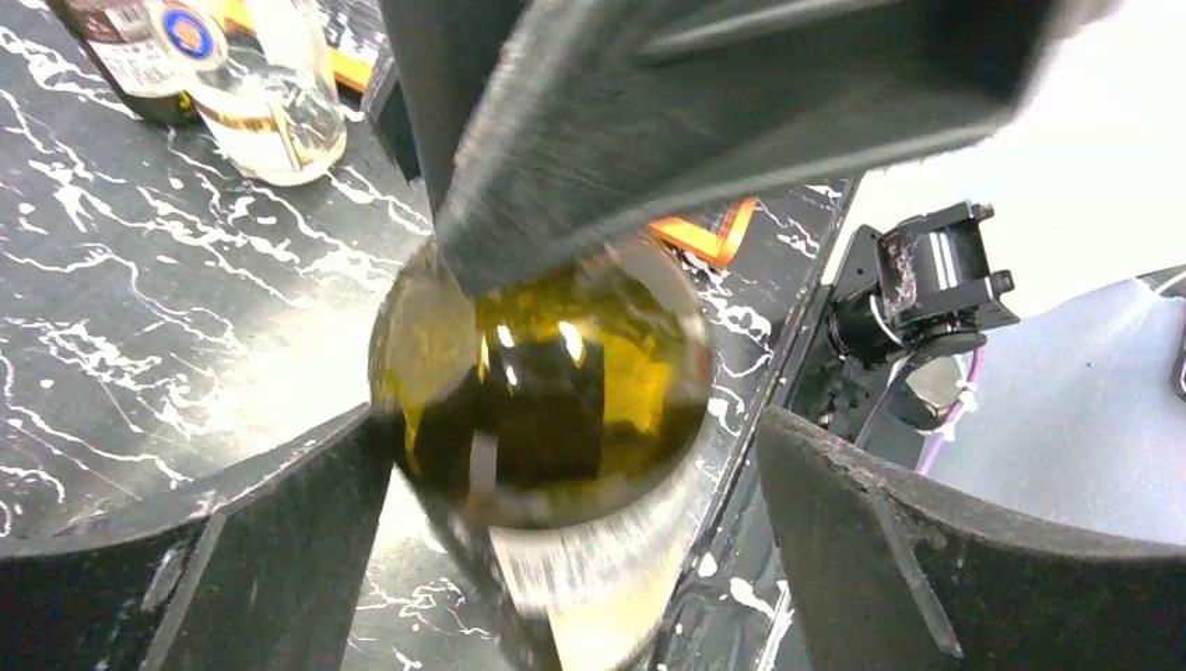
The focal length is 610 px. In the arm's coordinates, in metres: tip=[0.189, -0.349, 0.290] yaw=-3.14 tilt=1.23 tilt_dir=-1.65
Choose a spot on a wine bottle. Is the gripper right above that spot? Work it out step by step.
Wine bottle: pixel (541, 380)
Spot straight below the gripper: (572, 413)
Error right in the image ≈ -0.015 m
Error up in the image ≈ -0.005 m (as if seen from straight overhead; perspective puts the point's pixel above the landing spot)
Image right, in the arm's axes = (cos(yaw), sin(yaw)) = (cos(-3.14), sin(-3.14)) = (-1.000, -0.002)
Image up, in the arm's axes = (-sin(yaw), cos(yaw)) = (0.002, -1.000)
Move = error right · image right + error up · image up = -0.015 · (-1.000, -0.002) + (-0.005) · (0.002, -1.000) = (0.015, 0.005) m
Goal = tip + move = (0.189, -0.349) + (0.015, 0.005) = (0.204, -0.344) m
Length of the move = √(0.015² + 0.005²) = 0.016 m
Lined up (within 0.02 m)? 0.016 < 0.02, so yes
